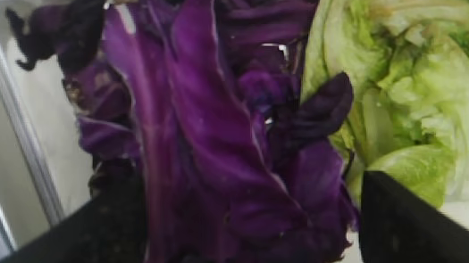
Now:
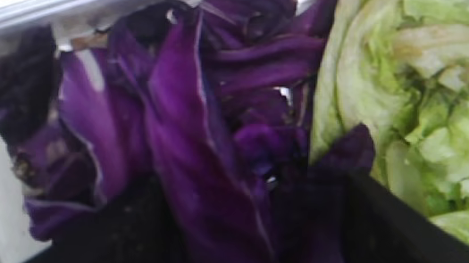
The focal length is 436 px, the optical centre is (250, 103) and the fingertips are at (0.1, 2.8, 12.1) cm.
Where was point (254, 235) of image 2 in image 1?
[249, 146]
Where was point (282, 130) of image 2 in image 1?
[279, 77]
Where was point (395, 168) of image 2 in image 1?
[370, 111]
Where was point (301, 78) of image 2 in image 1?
[296, 37]
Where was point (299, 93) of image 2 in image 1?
[294, 49]
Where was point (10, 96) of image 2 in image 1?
[71, 33]
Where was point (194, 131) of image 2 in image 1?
[205, 66]
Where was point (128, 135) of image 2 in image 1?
[155, 70]
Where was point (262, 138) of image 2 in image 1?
[262, 82]
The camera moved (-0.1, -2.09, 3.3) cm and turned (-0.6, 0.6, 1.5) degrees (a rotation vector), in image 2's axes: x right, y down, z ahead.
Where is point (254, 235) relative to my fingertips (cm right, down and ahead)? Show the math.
In image 1: (249, 146)
Lens distortion: small
With the camera's turn undone = (249, 146) rotated by (0.6, -0.6, -1.5) degrees = (246, 141)
Shift in y = 141 − 235 = -94 px
Pixels from centre = 141 − 103 = 38 px
Depth = (focal length × move down − pixels from centre × move ahead) / shift = (436 × (-2.09) − 38 × 3.3) / (-94) = (-911.24 − 125.4) / (-94) = -1036.64 / (-94) = 11.0 cm
Right of the camera = (x − centre x) × depth / focal length = (254 − 250) × 11.0 / 436 = 0.1 cm
Down from the camera = (y − centre y) × depth / focal length = (235 − 103) × 11.0 / 436 = 3.3 cm
Offset = (right, down, depth) − fingertips = (0.1, 3.3, 11.0) − (0.1, 2.8, 12.1) = (0.0, 0.5, -1.1) cm
Between the fingers? yes
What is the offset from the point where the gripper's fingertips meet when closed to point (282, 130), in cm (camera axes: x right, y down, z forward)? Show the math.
In image 1: (279, 77)
Lens distortion: small
With the camera's turn undone = (279, 77) rotated by (0.6, -0.6, -1.5) degrees = (274, 72)
Shift in y = 72 − 130 = -58 px
Pixels from centre = 72 − 103 = -31 px
Depth = (focal length × move down − pixels from centre × move ahead) / shift = (436 × (-2.09) − (-31) × 3.3) / (-58) = (-911.24 − (-102.3)) / (-58) = -808.94 / (-58) = 13.9 cm
Right of the camera = (x − centre x) × depth / focal length = (282 − 250) × 13.9 / 436 = 1.0 cm
Down from the camera = (y − centre y) × depth / focal length = (130 − 103) × 13.9 / 436 = 0.9 cm
Offset = (right, down, depth) − fingertips = (1.0, 0.9, 13.9) − (0.1, 2.8, 12.1) = (0.9, -1.9, 1.8) cm
Between the fingers? no
